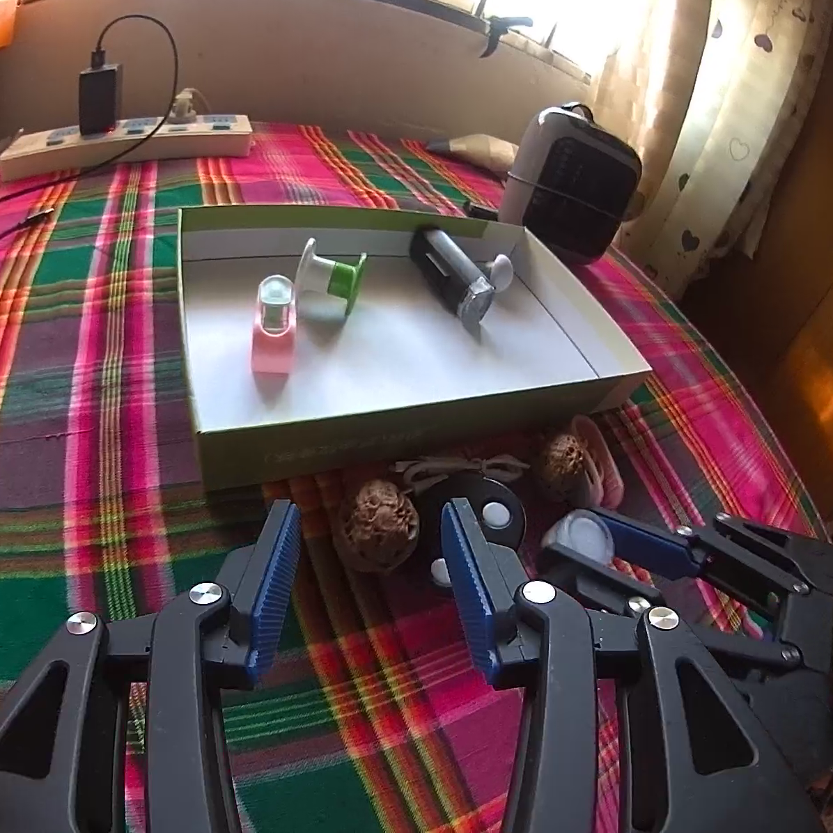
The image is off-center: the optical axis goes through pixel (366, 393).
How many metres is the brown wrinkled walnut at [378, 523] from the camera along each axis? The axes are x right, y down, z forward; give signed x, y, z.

0.003, 0.036, 0.124

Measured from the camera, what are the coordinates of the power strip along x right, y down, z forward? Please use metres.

-0.142, -0.241, 0.319

